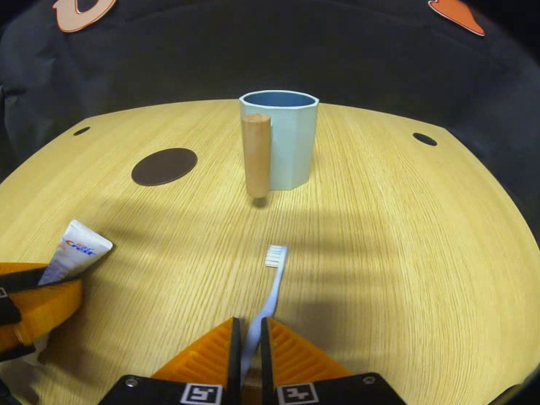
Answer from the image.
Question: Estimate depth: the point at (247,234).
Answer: It's roughly 8.1 in from the lens.

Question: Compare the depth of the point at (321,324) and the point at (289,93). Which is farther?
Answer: the point at (289,93)

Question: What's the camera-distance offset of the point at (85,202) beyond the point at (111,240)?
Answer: Depth difference is 1.8 in.

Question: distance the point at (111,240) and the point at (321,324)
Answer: About 8.3 in, straight-line.

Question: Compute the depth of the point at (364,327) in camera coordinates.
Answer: Around 5.4 in.

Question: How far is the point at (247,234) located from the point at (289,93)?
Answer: Estimated: 6.8 in.

